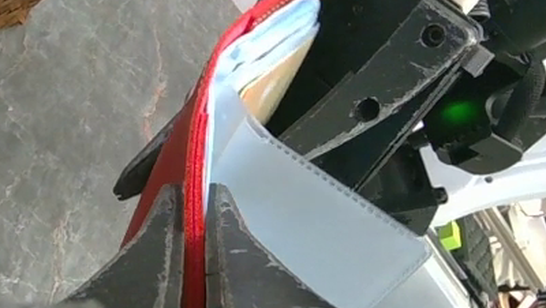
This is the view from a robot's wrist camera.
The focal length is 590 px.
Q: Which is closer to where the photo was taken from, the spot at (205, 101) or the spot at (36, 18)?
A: The spot at (205, 101).
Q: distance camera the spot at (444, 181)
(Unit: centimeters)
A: 45.7 cm.
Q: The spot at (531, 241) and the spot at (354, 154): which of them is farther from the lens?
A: The spot at (531, 241).
